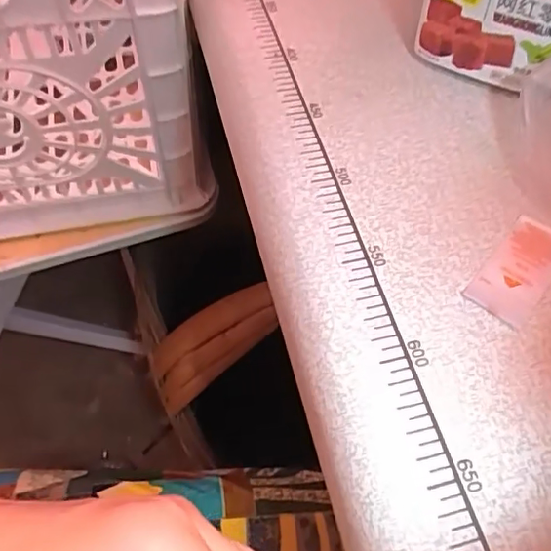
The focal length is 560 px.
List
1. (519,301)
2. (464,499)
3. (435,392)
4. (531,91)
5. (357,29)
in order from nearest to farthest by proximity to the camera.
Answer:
(464,499)
(435,392)
(519,301)
(531,91)
(357,29)

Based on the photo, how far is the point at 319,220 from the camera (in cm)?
26.8

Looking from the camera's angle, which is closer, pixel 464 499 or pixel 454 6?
pixel 464 499

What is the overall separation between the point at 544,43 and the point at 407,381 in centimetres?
19.0

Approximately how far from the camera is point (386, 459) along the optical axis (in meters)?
0.21

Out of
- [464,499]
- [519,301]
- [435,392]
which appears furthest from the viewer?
[519,301]

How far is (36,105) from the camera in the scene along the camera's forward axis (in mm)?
435

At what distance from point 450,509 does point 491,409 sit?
1.68 inches

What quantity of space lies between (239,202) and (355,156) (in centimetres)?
54.9

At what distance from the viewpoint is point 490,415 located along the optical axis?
0.696 feet

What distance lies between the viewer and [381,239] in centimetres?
25.9

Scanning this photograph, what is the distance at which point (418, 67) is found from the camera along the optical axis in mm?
328

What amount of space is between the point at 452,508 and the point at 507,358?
6.6cm

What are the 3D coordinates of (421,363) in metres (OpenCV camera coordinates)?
(0.060, 0.036, 0.225)

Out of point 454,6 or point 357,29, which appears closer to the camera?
point 454,6

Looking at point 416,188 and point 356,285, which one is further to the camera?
point 416,188

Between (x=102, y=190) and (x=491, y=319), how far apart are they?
0.41 meters

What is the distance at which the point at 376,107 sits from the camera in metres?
0.31

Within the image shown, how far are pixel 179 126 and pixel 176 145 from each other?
0.94 inches

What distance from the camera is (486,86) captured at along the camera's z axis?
31.4cm

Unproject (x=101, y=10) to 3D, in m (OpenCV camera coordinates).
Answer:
(-0.116, -0.178, 0.385)

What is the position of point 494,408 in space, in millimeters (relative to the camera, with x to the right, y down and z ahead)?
(85, 51, 213)

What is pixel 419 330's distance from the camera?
233mm
